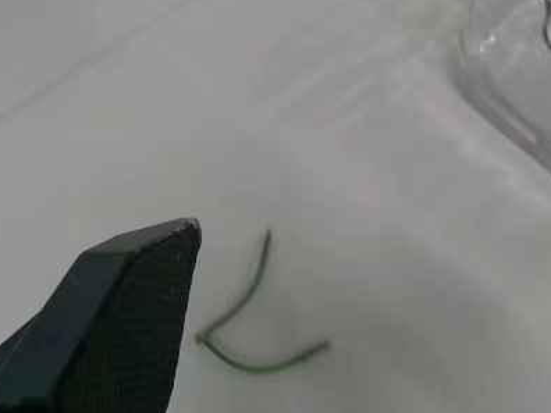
Q1. Let me check the distance from the point at column 368, row 302 to the stems at column 255, row 365. Roughly is fine.
A1. 5 centimetres.

Q2. Estimate depth: the stems at column 255, row 365. Roughly is fine.
A2. 19 centimetres.

Q3. So which is further, the point at column 547, row 155 or the point at column 244, row 291?
A3. The point at column 547, row 155.

Q4. Let me know the depth of the point at column 489, row 263. Roughly is fine.
A4. 21 centimetres.

Q5. Camera-wise, the point at column 405, row 13 or the point at column 368, row 302, which is closer?
A5. The point at column 368, row 302.

Q6. What distance is there between the point at column 489, row 263 and the point at column 244, row 291? Roughly is fine.
A6. 9 centimetres.

